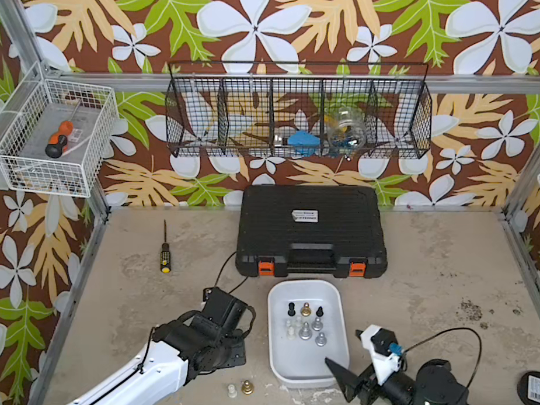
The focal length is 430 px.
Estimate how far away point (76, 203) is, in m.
1.138
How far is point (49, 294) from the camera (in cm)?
100.9
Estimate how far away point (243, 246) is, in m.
1.057
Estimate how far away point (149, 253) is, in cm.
112.5
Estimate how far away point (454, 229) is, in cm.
121.4
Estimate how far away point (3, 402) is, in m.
0.836
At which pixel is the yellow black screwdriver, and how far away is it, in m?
(165, 251), 1.112 m
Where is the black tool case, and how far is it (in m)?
(303, 229), 1.107 m
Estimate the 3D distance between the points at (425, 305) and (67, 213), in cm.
92.6
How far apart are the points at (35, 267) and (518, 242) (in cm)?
125.4
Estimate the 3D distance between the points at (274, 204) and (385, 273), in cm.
36.0
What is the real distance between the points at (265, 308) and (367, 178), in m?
0.484
